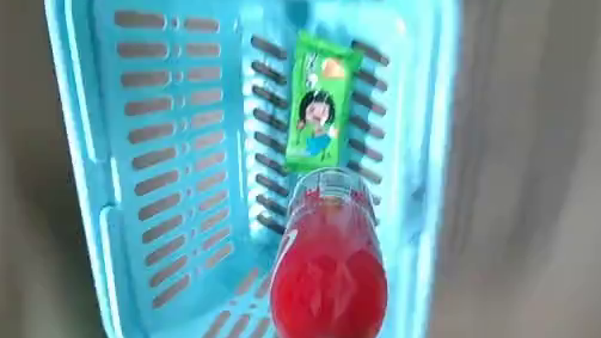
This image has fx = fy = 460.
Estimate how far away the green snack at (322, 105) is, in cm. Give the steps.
Actual size: about 4.9 cm
Edges: (293, 100), (348, 111)
Apparent size = sqrt((348 - 293)^2 + (111 - 100)^2) = 56 px
Distance from the camera = focal length * actual size / apparent size = 460 * 4.9 / 56 = 40.2 cm
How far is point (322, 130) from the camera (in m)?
0.407
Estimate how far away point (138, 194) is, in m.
0.336
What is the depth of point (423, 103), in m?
0.251
